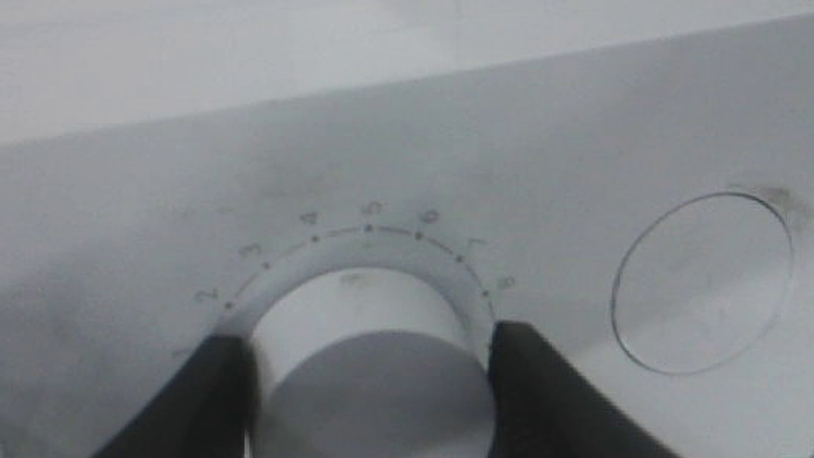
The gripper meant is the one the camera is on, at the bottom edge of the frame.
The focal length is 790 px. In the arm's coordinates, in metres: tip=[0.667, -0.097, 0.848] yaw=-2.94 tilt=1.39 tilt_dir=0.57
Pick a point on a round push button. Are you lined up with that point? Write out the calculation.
Round push button: at (699, 283)
Where the gripper would land if lowered vertically: (384, 449)
Offset right in the picture ≈ -0.019 m, after correcting for the viewing angle (in raw pixels, the point is right of the landing spot)
Offset up in the picture ≈ 0.003 m
Picture right, in the arm's axes = (cos(yaw), sin(yaw)) = (cos(-2.94), sin(-2.94)) = (-0.980, -0.200)
Picture up, in the arm's axes = (-sin(yaw), cos(yaw)) = (0.200, -0.980)
Move = offset right × picture right + offset up × picture up = -0.019 × (-0.980, -0.200) + 0.003 × (0.200, -0.980) = (0.019, 0.001) m
New position = tip + move = (0.667, -0.097) + (0.019, 0.001) = (0.686, -0.096) m
Length of the move = √(0.019² + 0.001²) = 0.019 m
Lined up (within 0.02 m)? 0.019 < 0.02, so yes
